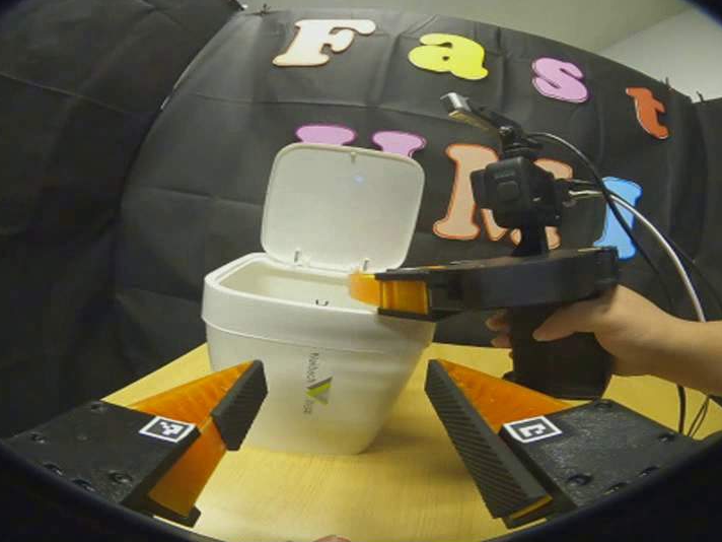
[request] Give the depth of the surface at x=249, y=125 relative to the camera. (Unit: centimetres)
[reply] Approx. 76.8 centimeters.
[request] What's the distance from my viewpoint to the surface at x=381, y=401? (Unit: centimetres)
[reply] Approx. 30.7 centimeters.
[request] The surface at x=589, y=104: less than 30 centimeters from camera?
[reply] No.
[request] Tell me the distance between the camera and the surface at x=364, y=354. (Unit: centimetres)
[reply] Approx. 26.8 centimeters.
[request] What's the camera's distance to the surface at x=248, y=292? (Unit: centimetres)
[reply] Approx. 38.6 centimeters.
